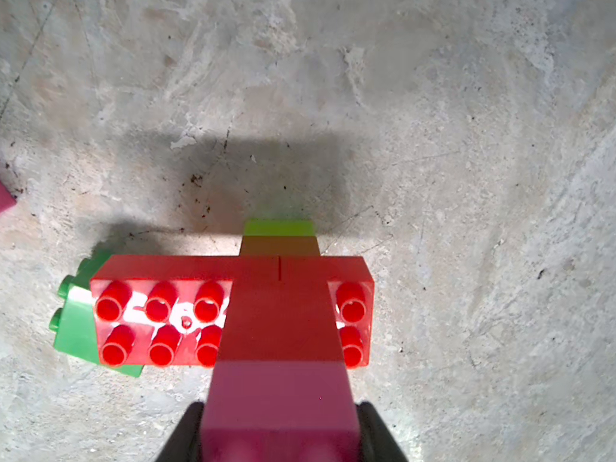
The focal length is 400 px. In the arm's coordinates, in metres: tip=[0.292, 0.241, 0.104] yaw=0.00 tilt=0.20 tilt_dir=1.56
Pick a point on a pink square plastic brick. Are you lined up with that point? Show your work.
Pink square plastic brick: at (276, 460)
Spot straight below the gripper: (274, 424)
Gap right in the image ~ 0.000 m
Gap up in the image ~ 0.006 m (measured in the arm's xy plane; from this camera angle, the point appears below the landing spot)
Image right, in the arm's axes = (cos(yaw), sin(yaw)) = (cos(0.00), sin(0.00)) = (1.000, 0.000)
Image up, in the arm's axes = (-sin(yaw), cos(yaw)) = (0.000, 1.000)
Move = gap right * image right + gap up * image up = 0.000 * (1.000, 0.000) + 0.006 * (0.000, 1.000) = (0.000, 0.006) m
New position = tip + move = (0.292, 0.241) + (0.000, 0.006) = (0.292, 0.247) m
Length of the move = sqrt(0.000**2 + 0.006**2) = 0.006 m
Lined up (within 0.02 m)? 0.006 < 0.02, so yes
